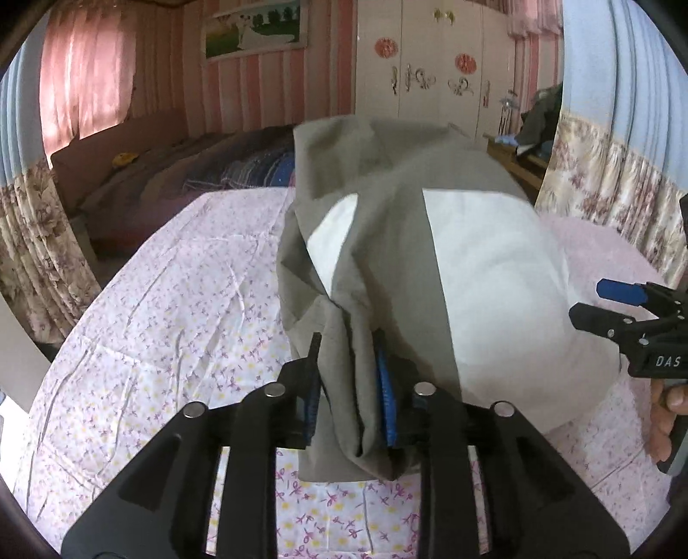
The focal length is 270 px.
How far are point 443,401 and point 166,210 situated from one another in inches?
63.01

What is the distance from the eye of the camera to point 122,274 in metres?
0.250

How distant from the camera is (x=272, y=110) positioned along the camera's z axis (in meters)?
2.582

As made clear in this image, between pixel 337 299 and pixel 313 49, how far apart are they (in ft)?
10.514

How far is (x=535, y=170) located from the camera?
1.207 metres

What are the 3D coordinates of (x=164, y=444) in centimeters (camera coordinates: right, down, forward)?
(-4.8, 4.5, 4.8)

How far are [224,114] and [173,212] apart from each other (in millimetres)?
2161

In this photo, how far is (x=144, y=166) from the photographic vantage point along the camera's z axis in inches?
59.04

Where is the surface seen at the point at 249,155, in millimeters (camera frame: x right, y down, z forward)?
(-586, -742, 1436)

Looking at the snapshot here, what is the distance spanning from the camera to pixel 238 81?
2318mm

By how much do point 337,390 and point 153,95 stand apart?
359.9 centimetres

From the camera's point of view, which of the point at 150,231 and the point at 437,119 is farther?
the point at 437,119

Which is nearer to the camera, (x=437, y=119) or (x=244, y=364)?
(x=244, y=364)

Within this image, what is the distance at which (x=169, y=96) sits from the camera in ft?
7.229

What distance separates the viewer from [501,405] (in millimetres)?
64

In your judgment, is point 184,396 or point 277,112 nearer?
point 184,396

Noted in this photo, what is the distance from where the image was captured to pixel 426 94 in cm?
194.5

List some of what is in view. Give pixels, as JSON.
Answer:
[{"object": "grey garment", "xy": [387, 207]}]
